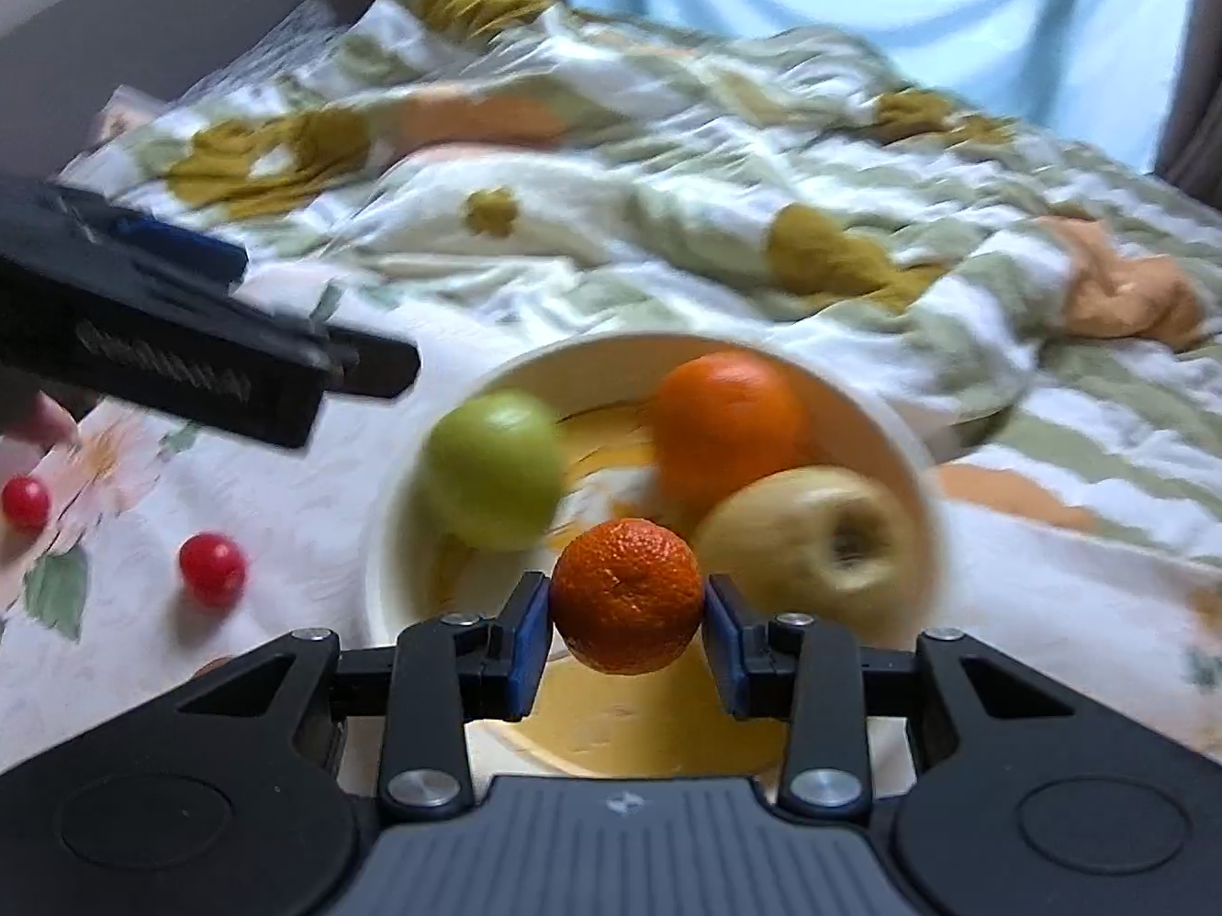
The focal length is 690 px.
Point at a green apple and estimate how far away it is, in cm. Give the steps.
Location: (492, 465)
Edge pixels: (492, 393), (492, 550)
Span in the image = 550 − 393 = 157 px
True span ≈ 5.2 cm
Distance from the camera = focal length × true span / span in the image = 690 × 5.2 / 157 = 22.9 cm
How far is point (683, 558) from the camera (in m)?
0.129
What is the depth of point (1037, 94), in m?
1.026
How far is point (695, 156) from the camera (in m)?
0.759
